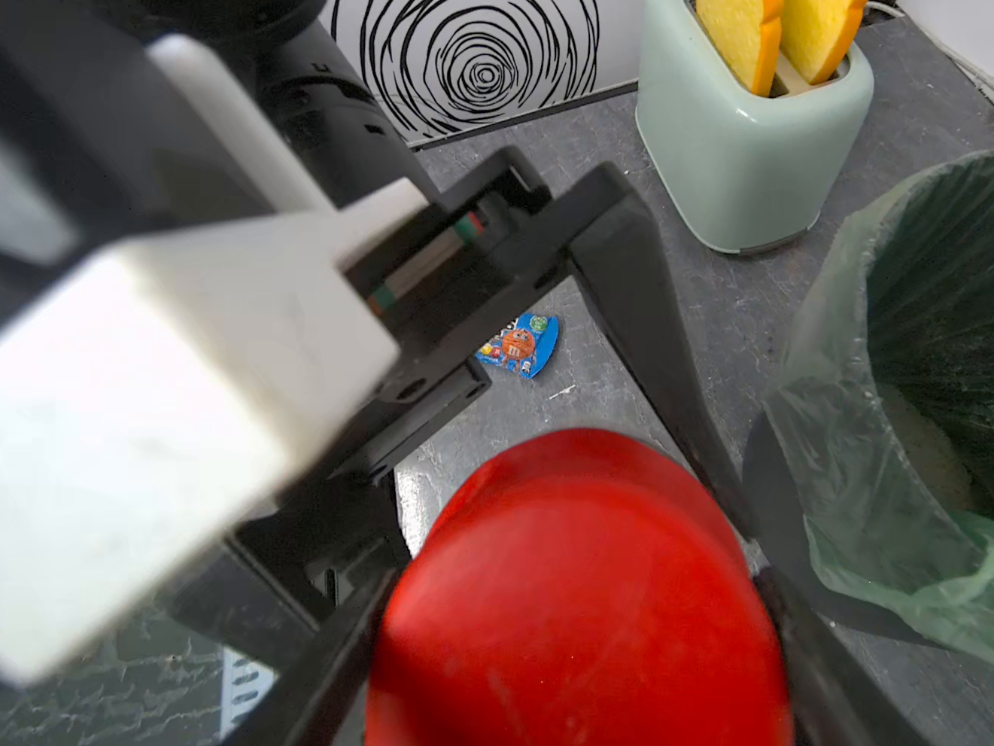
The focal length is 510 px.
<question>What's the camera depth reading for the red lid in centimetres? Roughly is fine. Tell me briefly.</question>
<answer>The depth is 7 cm.</answer>
